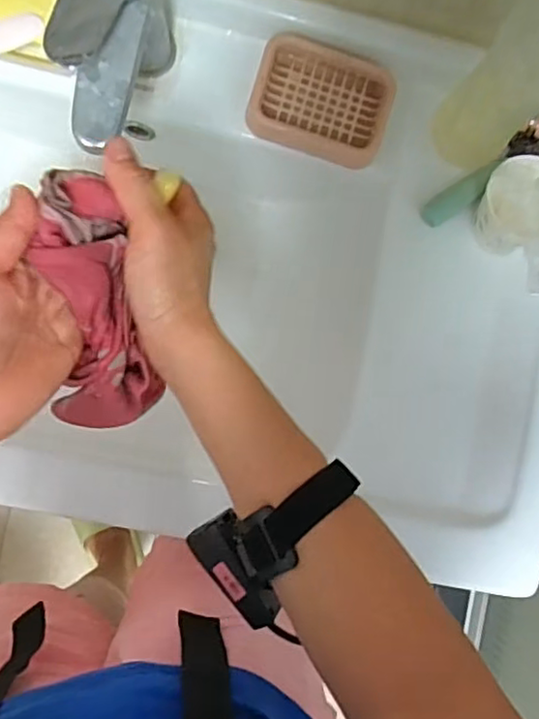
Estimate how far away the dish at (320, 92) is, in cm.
57.1
